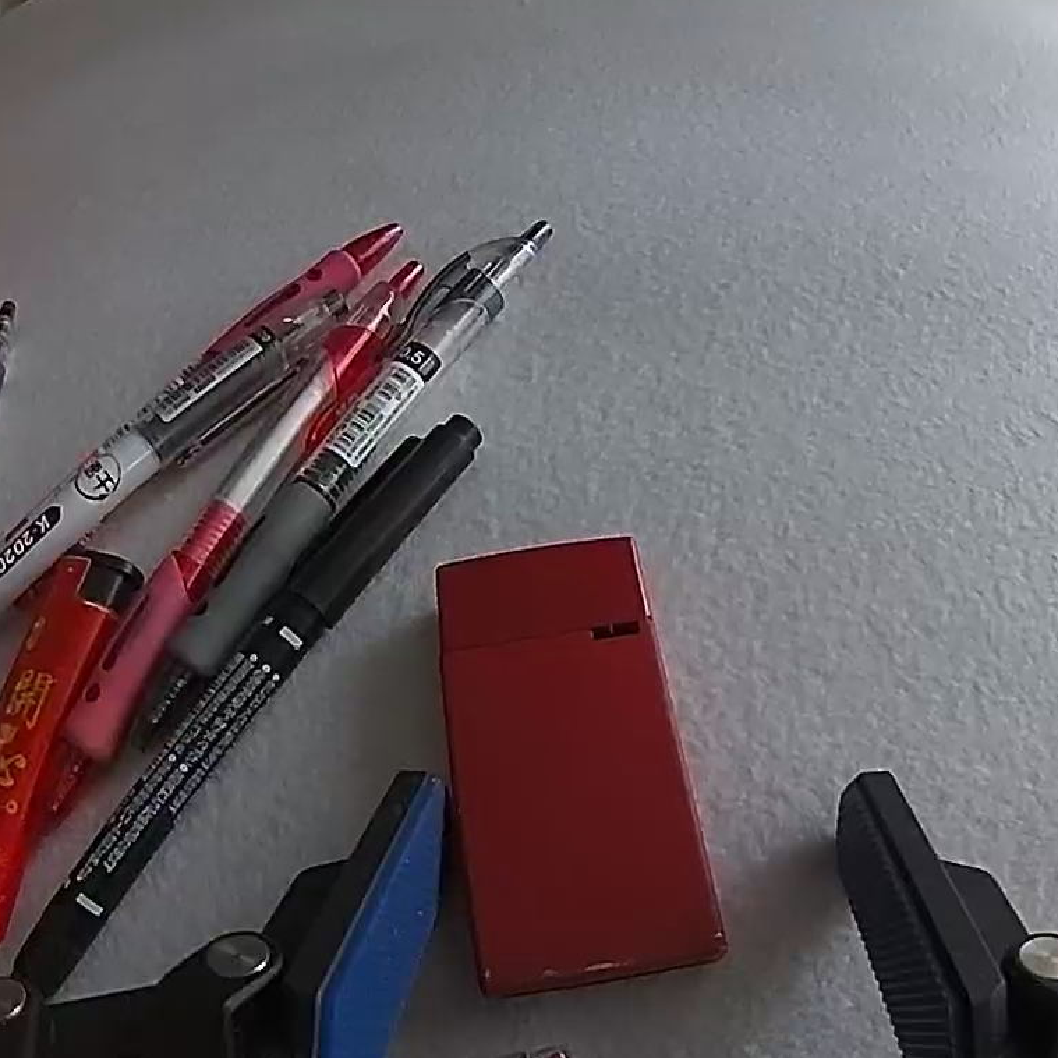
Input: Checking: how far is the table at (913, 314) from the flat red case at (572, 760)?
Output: 131 mm
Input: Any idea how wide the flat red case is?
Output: 34 mm
